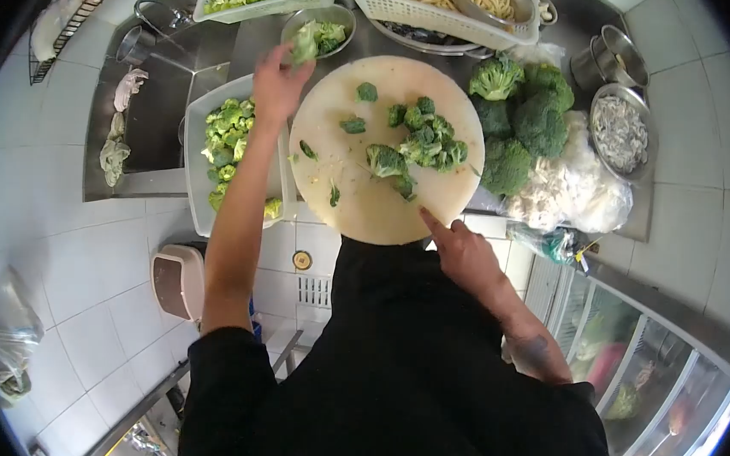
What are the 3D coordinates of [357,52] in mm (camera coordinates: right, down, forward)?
(-23, -463, 586)

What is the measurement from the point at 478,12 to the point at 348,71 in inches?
10.49

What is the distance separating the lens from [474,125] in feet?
1.45

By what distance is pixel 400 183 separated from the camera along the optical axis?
0.45 metres

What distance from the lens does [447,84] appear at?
0.43 m

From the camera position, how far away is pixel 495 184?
19.34 inches

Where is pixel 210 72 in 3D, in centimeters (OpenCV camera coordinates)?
(-69.2, -69.9, 88.1)

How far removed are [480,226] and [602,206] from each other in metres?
0.96

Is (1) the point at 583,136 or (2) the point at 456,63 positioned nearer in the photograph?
(1) the point at 583,136

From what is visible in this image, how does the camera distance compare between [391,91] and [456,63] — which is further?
[456,63]

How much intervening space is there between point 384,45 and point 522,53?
1.188ft

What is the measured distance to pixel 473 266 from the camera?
0.34 m

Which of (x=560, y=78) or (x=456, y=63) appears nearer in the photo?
(x=560, y=78)

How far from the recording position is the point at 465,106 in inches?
17.29

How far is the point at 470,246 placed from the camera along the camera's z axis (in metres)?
0.35

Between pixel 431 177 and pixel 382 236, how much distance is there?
13.7cm

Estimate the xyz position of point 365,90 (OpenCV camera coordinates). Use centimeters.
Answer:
(0.1, -23.6, 41.3)

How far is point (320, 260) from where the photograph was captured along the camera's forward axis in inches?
57.35

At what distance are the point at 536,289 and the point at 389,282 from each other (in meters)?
1.15

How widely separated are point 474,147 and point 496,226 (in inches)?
41.13

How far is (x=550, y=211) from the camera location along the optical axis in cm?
48.4
